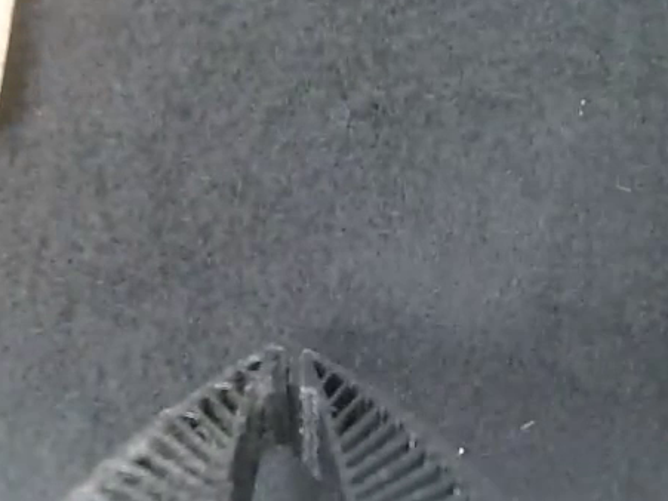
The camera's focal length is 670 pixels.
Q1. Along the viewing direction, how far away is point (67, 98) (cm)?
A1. about 13.7 cm

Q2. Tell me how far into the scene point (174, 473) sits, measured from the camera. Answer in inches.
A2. about 3.6 in

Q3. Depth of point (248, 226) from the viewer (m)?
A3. about 0.137 m

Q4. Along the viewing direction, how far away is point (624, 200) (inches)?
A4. about 5.5 in

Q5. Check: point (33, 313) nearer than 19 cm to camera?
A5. yep

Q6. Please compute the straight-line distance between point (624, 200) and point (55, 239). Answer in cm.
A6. about 11.6 cm

